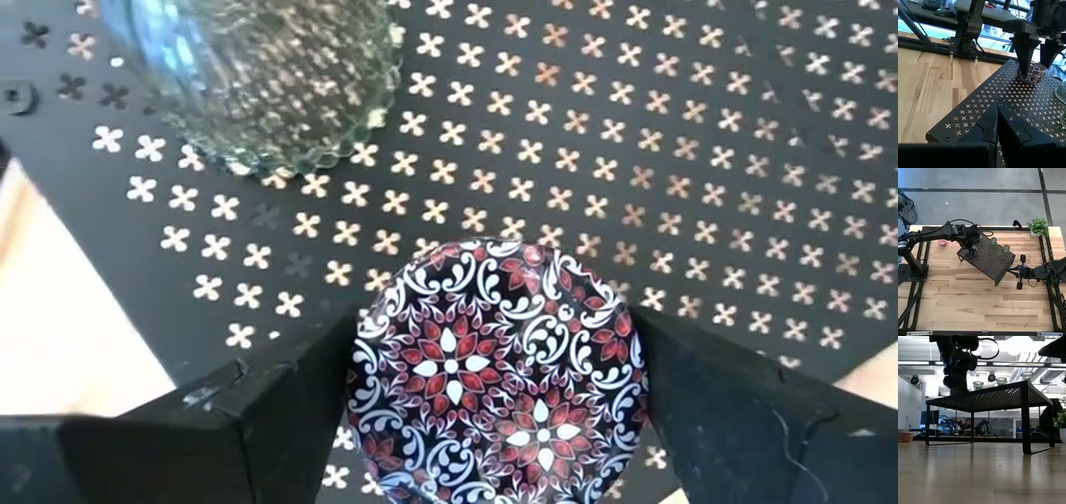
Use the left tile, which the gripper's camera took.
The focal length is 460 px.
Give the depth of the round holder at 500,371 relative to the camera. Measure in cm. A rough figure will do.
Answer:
9
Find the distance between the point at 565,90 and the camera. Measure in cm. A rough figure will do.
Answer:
13
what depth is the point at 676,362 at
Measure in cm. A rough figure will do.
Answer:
8
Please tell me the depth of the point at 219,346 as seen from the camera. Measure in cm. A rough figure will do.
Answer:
12
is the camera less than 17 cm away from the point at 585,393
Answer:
yes
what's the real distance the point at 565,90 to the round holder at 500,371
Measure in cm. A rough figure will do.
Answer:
9
